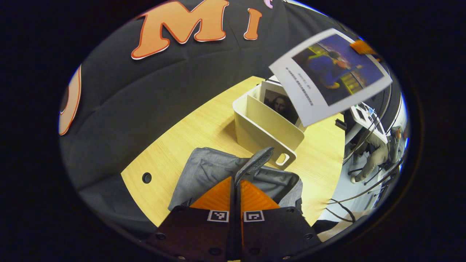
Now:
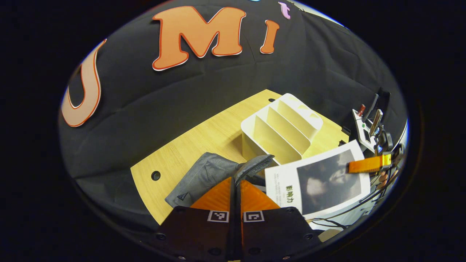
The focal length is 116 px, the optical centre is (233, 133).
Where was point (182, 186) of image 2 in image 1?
[176, 185]
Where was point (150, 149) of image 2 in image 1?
[138, 149]
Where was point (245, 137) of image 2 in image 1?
[238, 119]
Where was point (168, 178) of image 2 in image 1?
[160, 179]
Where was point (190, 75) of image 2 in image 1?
[172, 62]
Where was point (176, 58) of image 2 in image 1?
[156, 45]
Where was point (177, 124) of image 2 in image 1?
[162, 118]
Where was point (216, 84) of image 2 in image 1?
[200, 70]
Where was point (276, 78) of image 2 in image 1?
[262, 64]
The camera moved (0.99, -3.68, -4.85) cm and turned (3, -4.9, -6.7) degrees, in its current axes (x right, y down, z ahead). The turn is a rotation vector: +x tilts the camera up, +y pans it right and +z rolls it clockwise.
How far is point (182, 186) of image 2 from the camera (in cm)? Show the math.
In image 1: (176, 185)
Lens distortion: too large to triangulate
Depth by eye: about 38.5 cm
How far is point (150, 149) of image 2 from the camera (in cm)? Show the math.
In image 1: (138, 149)
Lens distortion: too large to triangulate
Depth by eye: about 49.4 cm
